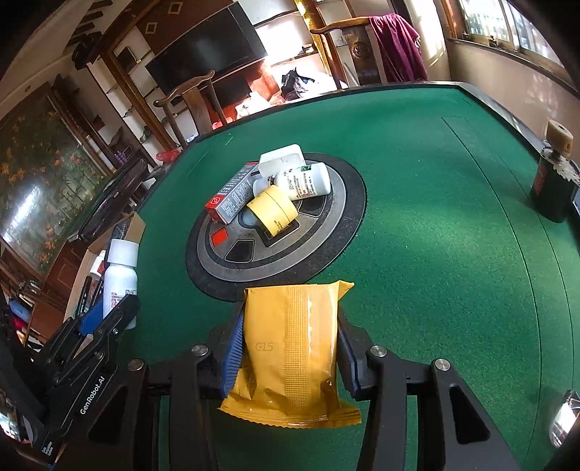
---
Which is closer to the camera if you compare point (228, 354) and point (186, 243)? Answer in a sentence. It looks like point (228, 354) is nearer.
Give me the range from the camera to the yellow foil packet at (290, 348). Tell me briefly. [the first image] Maybe 9.3 centimetres.
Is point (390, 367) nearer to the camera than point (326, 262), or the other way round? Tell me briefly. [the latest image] Point (390, 367), by the look of it.
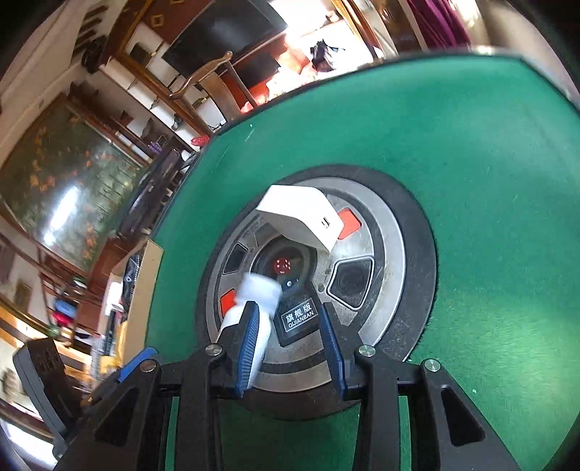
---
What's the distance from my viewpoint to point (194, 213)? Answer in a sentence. Point (194, 213) sits about 36.4 centimetres away.
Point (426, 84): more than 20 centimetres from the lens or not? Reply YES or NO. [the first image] YES.
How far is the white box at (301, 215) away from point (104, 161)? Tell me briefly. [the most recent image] Best guess: 348.2 centimetres.
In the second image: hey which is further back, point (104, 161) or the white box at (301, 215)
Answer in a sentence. It would be point (104, 161).
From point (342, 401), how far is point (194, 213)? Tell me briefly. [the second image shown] Just about 35.9 centimetres.
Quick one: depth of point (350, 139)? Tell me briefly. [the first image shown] Looks like 28.9 centimetres.
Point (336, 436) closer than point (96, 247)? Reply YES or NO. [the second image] YES.
